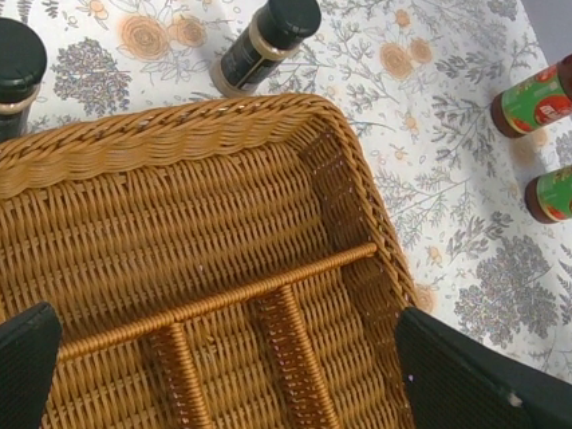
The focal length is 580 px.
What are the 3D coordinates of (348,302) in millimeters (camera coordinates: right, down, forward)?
(50, 72, 474)

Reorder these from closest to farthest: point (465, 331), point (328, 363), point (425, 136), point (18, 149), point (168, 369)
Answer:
point (18, 149), point (168, 369), point (328, 363), point (465, 331), point (425, 136)

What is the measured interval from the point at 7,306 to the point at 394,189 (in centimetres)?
35.1

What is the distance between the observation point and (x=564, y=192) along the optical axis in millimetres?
599

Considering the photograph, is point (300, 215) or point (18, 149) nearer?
point (18, 149)

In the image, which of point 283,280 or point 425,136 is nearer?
point 283,280

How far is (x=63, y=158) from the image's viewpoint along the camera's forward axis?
13.89 inches

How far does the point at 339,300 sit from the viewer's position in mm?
470

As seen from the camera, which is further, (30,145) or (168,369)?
(168,369)

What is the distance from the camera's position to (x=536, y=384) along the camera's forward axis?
97mm

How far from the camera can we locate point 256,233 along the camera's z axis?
45.1cm

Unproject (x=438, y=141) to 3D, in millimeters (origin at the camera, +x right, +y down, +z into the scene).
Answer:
(151, -72, 595)

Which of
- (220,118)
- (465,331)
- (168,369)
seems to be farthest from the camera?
(465,331)

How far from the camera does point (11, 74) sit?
28.9 centimetres

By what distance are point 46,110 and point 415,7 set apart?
0.414 m

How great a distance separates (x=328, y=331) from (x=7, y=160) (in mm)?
268

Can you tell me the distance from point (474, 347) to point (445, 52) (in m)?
0.577

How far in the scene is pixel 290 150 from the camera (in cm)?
48.3

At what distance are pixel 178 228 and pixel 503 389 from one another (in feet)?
1.122

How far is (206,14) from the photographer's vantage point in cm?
49.5

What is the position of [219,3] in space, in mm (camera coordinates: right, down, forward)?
(-59, -182, 504)

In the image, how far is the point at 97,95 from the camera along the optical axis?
423mm

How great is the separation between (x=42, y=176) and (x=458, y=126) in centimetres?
42.7
